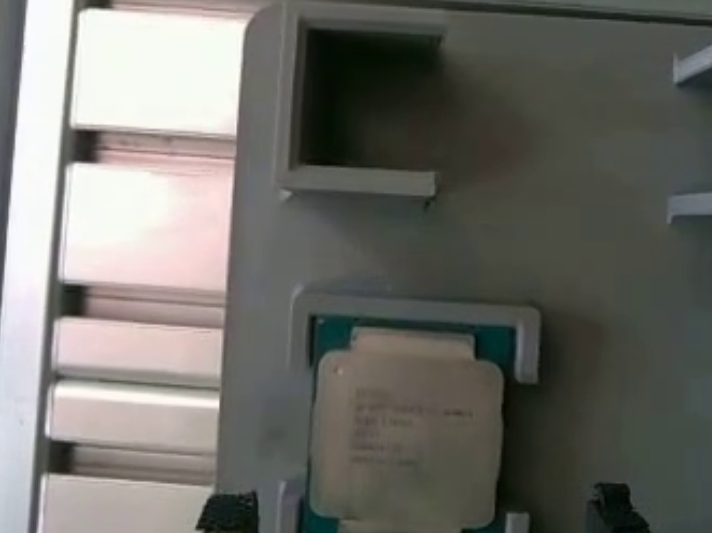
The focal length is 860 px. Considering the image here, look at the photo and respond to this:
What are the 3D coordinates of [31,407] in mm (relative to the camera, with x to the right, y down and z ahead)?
(-83, 36, 223)

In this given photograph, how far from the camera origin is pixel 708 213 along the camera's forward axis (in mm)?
184

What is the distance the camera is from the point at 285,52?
169 millimetres

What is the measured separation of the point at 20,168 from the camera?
21.9 cm

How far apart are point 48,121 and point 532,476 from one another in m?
0.151

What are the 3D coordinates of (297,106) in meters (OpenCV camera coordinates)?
(-0.012, -0.033, 0.172)

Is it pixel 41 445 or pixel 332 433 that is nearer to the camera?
pixel 332 433

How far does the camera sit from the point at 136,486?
22.3 cm

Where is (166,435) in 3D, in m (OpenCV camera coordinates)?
(-0.048, 0.042, 0.223)

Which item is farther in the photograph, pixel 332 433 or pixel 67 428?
pixel 67 428

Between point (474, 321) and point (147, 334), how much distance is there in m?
0.083

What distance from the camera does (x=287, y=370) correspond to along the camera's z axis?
0.212 m

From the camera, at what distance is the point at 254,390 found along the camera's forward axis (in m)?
0.213

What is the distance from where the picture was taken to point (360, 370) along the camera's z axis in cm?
19.8

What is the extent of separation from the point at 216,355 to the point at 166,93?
0.068 meters

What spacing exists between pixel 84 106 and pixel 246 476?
0.102 m

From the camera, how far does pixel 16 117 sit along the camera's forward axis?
0.219m

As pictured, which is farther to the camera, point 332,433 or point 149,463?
point 149,463

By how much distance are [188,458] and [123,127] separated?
86 mm

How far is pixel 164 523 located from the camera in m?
0.224
